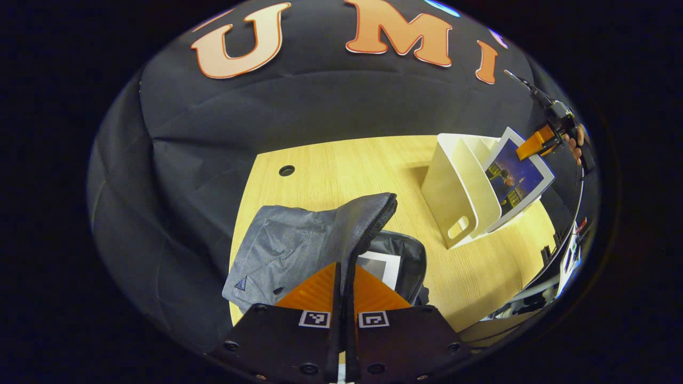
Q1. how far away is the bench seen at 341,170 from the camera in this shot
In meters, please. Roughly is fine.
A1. 0.55 meters

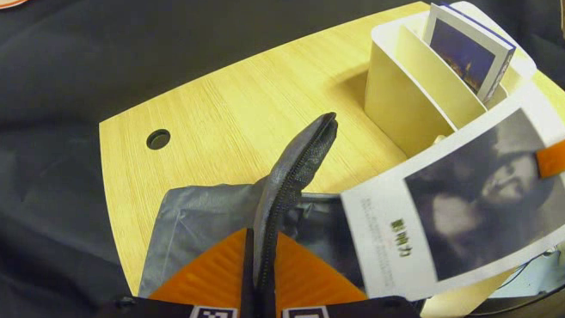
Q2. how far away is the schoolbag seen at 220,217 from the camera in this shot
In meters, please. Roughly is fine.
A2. 0.42 meters

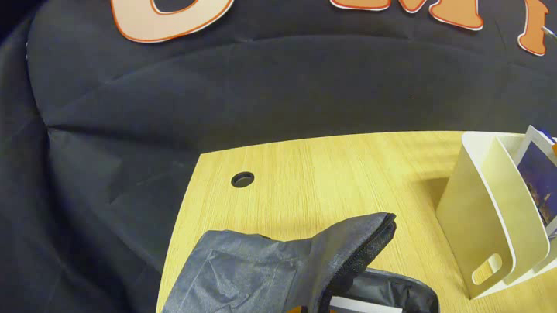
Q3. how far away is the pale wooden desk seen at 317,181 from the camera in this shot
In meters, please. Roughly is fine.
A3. 0.55 meters

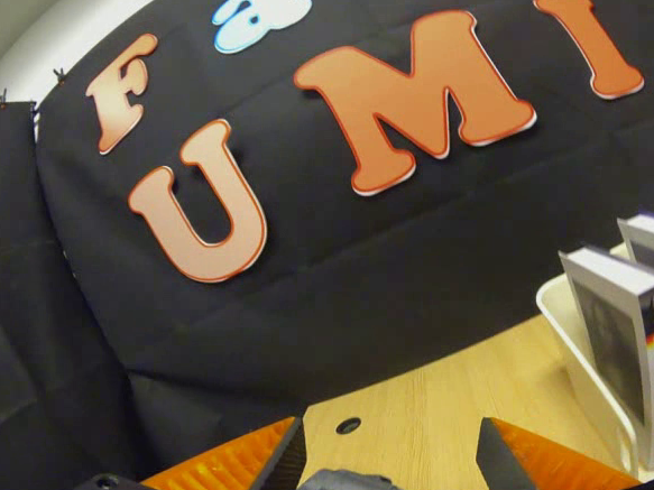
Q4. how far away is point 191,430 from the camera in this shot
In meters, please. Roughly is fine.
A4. 0.87 meters

